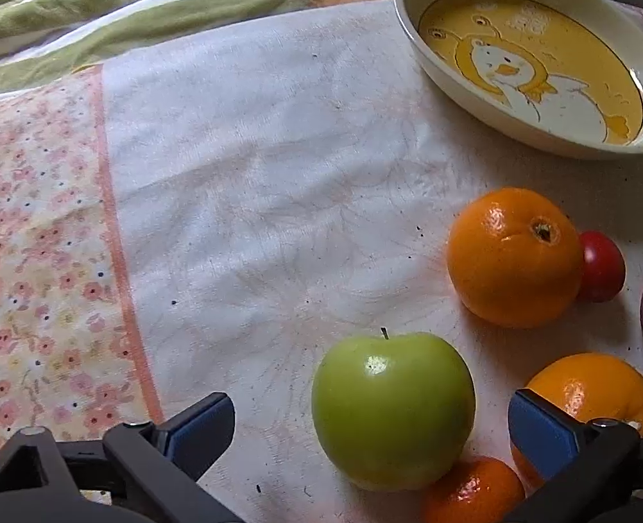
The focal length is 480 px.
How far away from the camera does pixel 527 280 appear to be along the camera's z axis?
0.539 ft

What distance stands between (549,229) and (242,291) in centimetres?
12.6

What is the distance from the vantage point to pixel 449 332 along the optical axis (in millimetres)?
193

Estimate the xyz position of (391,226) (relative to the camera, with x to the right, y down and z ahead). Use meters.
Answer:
(0.031, -0.016, 0.215)

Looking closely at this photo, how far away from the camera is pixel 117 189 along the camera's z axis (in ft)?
0.717

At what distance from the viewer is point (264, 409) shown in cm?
17.6

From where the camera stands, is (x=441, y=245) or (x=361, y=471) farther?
(x=441, y=245)

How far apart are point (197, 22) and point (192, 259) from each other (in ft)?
1.496

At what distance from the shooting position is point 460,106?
25.2 cm

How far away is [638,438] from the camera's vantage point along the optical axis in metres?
0.077

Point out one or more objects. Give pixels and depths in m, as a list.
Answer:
- green apple (393,409): 0.133 m
- mandarin (473,493): 0.137 m
- white cloth (265,153): 0.231 m
- large orange (599,396): 0.139 m

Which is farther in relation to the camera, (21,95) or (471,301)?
(21,95)

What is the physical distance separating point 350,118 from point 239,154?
61 mm

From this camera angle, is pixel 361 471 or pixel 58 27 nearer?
pixel 361 471

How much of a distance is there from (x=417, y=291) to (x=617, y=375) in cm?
9.0

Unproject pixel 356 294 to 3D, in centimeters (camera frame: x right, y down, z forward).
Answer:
(1.4, 1.4, 19.9)

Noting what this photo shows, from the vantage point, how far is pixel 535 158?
0.785ft

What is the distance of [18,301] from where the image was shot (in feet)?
0.623
